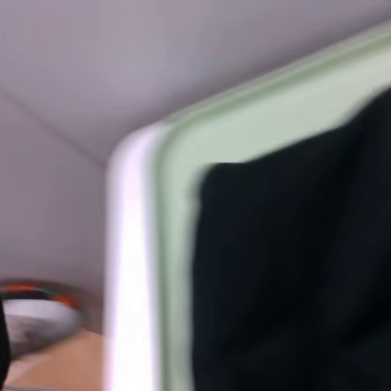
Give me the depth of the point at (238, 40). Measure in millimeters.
328 millimeters
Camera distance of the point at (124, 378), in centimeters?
28.4 centimeters
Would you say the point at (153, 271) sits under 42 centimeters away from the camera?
yep
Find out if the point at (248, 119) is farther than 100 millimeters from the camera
yep
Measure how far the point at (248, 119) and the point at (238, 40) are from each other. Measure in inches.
2.1 inches
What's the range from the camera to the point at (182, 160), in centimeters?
33.8 centimeters
